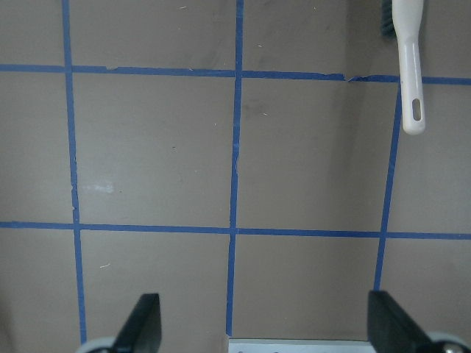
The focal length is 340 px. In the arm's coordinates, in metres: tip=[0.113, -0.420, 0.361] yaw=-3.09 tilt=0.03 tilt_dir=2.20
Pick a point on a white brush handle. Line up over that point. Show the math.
White brush handle: at (406, 10)
Going straight down, the gripper lands at: (243, 185)
Gap right in the image ≈ 0.206 m
Gap up in the image ≈ 0.226 m
Image right, in the arm's axes = (cos(yaw), sin(yaw)) = (cos(-3.09), sin(-3.09)) = (-0.999, -0.052)
Image up, in the arm's axes = (-sin(yaw), cos(yaw)) = (0.052, -0.999)
Move = gap right · image right + gap up · image up = 0.206 · (-0.999, -0.052) + 0.226 · (0.052, -0.999) = (-0.194, -0.236) m
New position = tip + move = (0.113, -0.420) + (-0.194, -0.236) = (-0.081, -0.656) m
Distance to move = √((-0.194)² + (-0.236)²) = 0.306 m
Lined up to begin with (within 0.02 m)? 0.306 ≥ 0.02, so no
